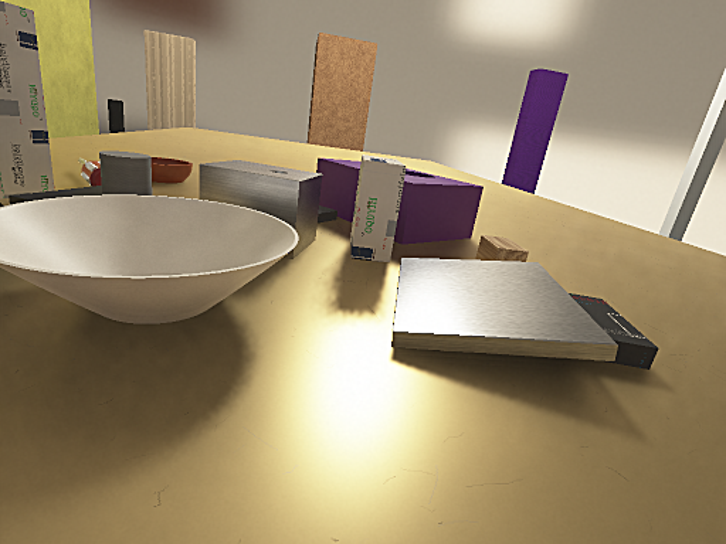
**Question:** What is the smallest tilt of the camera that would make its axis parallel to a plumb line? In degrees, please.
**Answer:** ~70°

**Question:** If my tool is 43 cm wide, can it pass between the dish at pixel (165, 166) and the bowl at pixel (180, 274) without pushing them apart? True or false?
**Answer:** False

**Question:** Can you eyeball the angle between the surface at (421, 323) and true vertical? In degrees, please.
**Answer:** ~82°

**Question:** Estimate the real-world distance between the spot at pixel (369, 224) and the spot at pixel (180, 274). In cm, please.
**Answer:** ~12 cm

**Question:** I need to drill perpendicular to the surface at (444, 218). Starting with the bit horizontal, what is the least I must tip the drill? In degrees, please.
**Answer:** ~0°

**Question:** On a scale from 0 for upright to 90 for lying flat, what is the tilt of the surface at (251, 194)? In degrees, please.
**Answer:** ~0°

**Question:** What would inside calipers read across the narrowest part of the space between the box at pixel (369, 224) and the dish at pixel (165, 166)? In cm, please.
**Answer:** ~23 cm

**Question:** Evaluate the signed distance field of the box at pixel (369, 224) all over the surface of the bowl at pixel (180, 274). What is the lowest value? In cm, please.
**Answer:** ~7 cm

